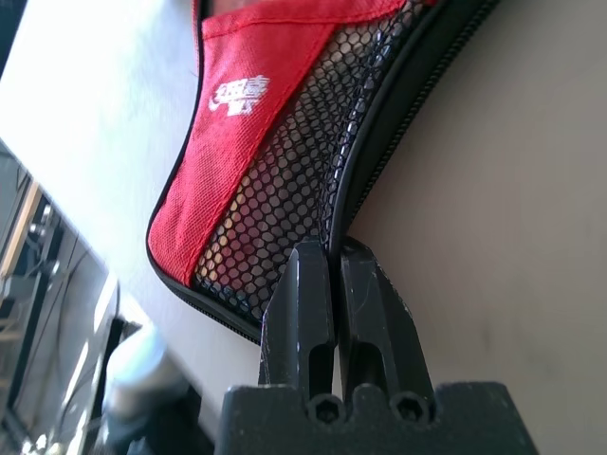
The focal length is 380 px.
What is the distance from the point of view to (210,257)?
135 mm

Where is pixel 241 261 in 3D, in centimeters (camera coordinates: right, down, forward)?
(-2.0, 1.2, 13.1)

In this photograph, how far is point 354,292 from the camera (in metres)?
0.091

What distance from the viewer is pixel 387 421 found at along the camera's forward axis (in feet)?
0.189

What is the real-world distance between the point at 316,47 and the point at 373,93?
0.038 m

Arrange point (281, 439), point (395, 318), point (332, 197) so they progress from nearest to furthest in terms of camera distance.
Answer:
point (281, 439)
point (395, 318)
point (332, 197)

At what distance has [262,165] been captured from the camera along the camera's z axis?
13.3 cm

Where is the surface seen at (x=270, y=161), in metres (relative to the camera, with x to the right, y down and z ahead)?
(-0.010, -0.023, 0.132)

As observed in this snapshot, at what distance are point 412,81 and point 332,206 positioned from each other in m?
0.045

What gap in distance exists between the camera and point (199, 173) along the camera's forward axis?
0.486 ft

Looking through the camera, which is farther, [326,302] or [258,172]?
[258,172]

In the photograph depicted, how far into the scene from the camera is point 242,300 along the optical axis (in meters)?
0.129

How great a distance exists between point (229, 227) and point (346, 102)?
0.059 metres

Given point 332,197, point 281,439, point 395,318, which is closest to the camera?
point 281,439

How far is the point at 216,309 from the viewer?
13.4 cm

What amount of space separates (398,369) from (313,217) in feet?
0.207

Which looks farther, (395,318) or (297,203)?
(297,203)

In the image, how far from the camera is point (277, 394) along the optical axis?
2.40 inches

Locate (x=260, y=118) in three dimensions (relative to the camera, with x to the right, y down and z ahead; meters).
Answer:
(-0.014, -0.040, 0.137)

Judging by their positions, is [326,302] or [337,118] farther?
[337,118]

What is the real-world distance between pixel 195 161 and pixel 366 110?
0.243ft

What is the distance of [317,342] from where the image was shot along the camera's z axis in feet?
0.254

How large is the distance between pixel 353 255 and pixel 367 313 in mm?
23
